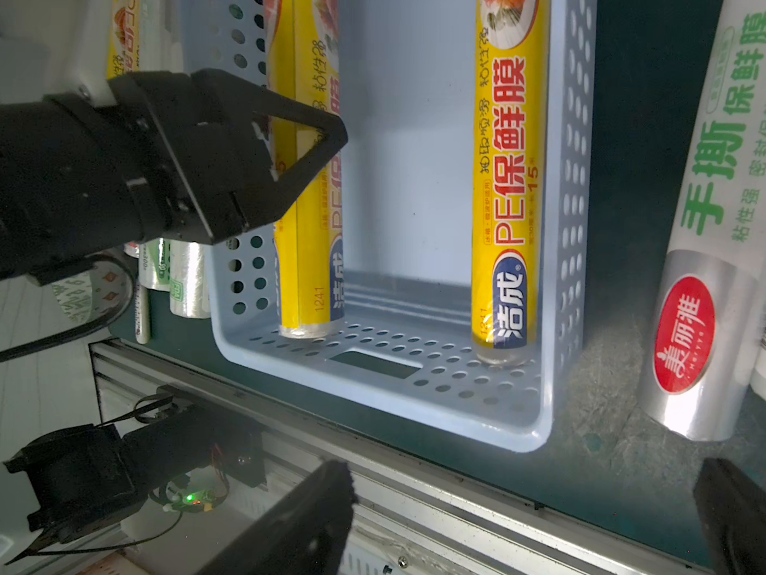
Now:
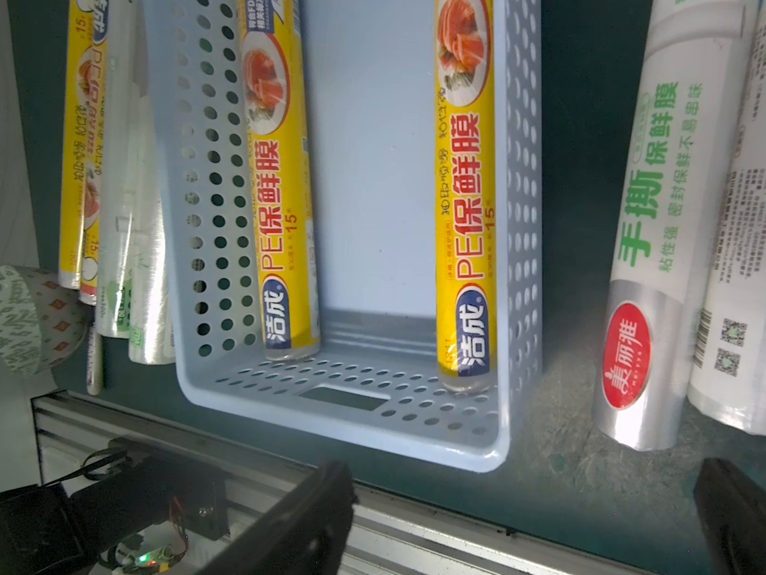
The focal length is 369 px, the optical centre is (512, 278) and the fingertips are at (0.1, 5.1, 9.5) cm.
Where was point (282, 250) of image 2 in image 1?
[313, 210]
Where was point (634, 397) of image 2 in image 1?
[691, 382]
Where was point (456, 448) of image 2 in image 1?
[493, 425]
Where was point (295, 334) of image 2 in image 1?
[327, 296]
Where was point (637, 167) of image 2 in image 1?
[712, 118]
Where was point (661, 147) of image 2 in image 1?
[745, 93]
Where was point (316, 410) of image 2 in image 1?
[347, 374]
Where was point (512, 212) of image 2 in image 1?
[562, 169]
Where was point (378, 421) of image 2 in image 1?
[410, 390]
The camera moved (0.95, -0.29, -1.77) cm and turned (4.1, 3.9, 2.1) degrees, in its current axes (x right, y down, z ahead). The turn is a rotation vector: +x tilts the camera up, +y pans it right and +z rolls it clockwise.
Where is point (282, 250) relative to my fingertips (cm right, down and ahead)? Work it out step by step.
Match in image 1: (313, 210)
Lens distortion: small
Without the rotation = (313, 210) rotated by (-4.1, -3.9, -2.1) degrees = (280, 243)
Disparity in y = 243 − 250 = -7 px, too small to triangulate
Depth ≈ 27.6 cm
Right of the camera ≈ -17.3 cm
Down from the camera ≈ -1.9 cm
From the fingertips = (right, down, depth) − fingertips = (-17.3, -1.9, 27.6) − (0.1, 5.1, 9.5) = (-17.4, -7.0, 18.1) cm
Between the fingers? no
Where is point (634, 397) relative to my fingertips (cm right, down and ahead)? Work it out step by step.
Match in image 1: (691, 382)
Lens distortion: small
Without the rotation = (691, 382) rotated by (-4.1, -3.9, -2.1) degrees = (669, 401)
Disparity in x = 669 − 634 = 35 px
Pixels from centre = 669 − 512 = 157 px
Depth = (focal length × move right − pixels from centre × move ahead) / disparity = (369 × 0.95 − 157 × (-1.77)) / 35 = (350.55 − (-277.89)) / 35 = 628.44 / 35 = 18.0 cm
Right of the camera ≈ 6.0 cm
Down from the camera ≈ 5.4 cm
From the fingertips = (right, down, depth) − fingertips = (6.0, 5.4, 18.0) − (0.1, 5.1, 9.5) = (5.9, 0.3, 8.5) cm
Between the fingers? no
